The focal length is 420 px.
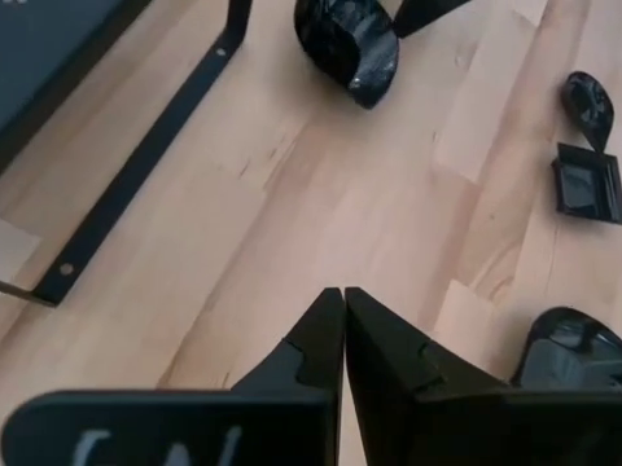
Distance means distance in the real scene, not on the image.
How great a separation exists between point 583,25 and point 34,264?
19.97 inches

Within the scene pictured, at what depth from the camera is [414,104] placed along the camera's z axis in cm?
32.3

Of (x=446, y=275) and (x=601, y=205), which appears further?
(x=601, y=205)

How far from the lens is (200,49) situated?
0.925ft

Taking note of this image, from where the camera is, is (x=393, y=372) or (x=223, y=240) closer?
(x=393, y=372)

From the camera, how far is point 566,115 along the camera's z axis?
370 millimetres

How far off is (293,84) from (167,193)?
0.389 ft

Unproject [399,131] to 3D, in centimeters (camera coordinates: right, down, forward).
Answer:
(6.6, -7.5, 31.2)

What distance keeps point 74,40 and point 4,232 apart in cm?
15.0

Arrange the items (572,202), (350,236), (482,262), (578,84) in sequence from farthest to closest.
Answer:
(578,84) > (572,202) > (482,262) > (350,236)

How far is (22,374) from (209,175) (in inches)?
5.71

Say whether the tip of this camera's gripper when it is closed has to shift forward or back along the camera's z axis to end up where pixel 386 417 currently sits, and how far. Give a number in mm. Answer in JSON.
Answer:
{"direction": "back", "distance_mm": 42}

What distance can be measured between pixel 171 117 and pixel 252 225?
8.6 cm

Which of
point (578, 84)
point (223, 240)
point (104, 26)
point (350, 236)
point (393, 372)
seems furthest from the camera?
point (578, 84)

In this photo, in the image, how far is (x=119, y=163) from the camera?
0.247 m

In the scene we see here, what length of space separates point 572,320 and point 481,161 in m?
0.131

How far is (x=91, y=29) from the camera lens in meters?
0.121

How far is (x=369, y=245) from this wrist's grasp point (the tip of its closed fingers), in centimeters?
17.4

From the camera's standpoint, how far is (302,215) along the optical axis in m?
0.272

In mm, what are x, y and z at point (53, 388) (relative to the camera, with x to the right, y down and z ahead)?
(-130, 79, 207)

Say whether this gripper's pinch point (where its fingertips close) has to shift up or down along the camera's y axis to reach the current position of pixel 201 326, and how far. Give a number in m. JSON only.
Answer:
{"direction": "down", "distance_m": 0.033}

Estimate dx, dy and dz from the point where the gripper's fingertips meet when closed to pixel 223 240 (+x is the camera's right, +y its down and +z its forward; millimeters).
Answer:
(-62, -16, 143)

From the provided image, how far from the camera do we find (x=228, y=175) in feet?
0.868

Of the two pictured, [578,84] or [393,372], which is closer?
[393,372]

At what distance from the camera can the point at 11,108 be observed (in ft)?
0.355

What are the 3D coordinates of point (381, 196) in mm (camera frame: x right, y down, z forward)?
(49, -26, 293)

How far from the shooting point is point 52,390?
0.215 m
